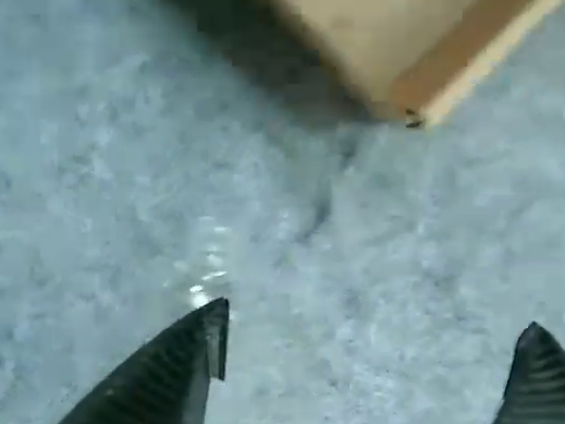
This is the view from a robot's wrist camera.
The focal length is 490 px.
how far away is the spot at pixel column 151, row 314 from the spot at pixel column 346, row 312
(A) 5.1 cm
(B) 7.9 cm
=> (B) 7.9 cm
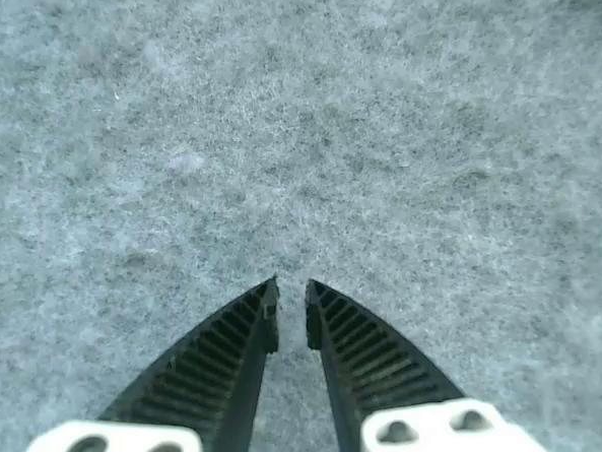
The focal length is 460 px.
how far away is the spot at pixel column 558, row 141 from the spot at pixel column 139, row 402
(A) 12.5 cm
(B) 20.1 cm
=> (A) 12.5 cm
